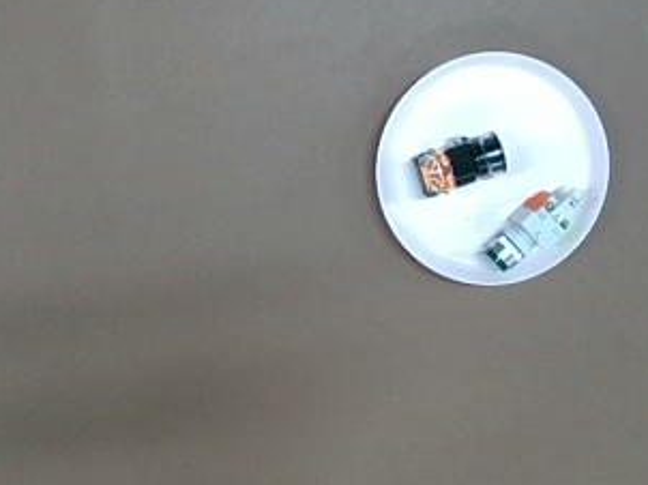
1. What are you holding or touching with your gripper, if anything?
No gripper is visible in the photo, and nothing can be seen being held or touched.
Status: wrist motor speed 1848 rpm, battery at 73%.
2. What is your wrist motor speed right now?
My wrist motor speed is 1848 rpm.
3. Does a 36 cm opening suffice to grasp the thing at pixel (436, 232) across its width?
yes
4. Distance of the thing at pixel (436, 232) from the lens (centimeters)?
67.4
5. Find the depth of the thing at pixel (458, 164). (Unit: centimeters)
64.9
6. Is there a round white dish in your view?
Yes, there is a round white dish on the brownish-grey surface.
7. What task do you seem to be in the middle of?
Possibly sorting small objects on a plate
